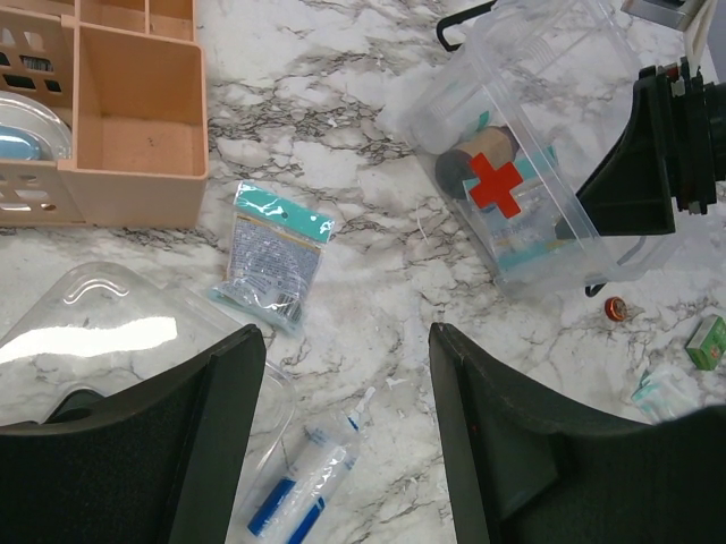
Operator: The green box at (707, 345) is where the teal-topped packet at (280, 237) needs to go. Does it have to move closer to the camera or farther from the camera?
Robot: Farther
Operator: Keeping the green box at (707, 345) where it is, which way must the teal-topped packet be moved to reach it, right or left?
Robot: Right
Operator: Is the green box at (707, 345) sitting left or right of the red cross in the photo?
Robot: Right
Operator: Should the red cross go down or up in the frame in order to reach the green box at (707, 345)?
Robot: Down
Operator: Is the teal-topped packet narrower than 1 inch or not? Reply YES or NO.
Robot: NO
Operator: Direction in the image for moving the teal-topped packet to the green box at (707, 345)? Answer up or down.
Robot: Down
